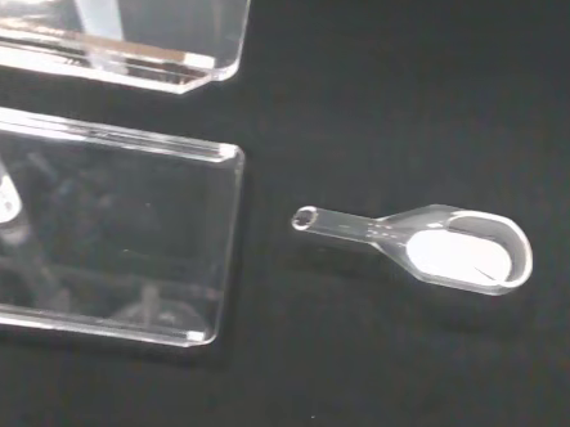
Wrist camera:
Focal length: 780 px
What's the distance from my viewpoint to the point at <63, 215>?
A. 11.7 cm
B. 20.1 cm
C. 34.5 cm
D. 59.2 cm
C

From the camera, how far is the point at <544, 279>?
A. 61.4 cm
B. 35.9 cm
B

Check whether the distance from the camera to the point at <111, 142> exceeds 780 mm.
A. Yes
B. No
B

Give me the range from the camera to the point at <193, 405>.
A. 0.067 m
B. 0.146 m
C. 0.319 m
C

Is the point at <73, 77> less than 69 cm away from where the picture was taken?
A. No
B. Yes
B

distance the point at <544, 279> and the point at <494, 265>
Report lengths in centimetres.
2.7 cm.

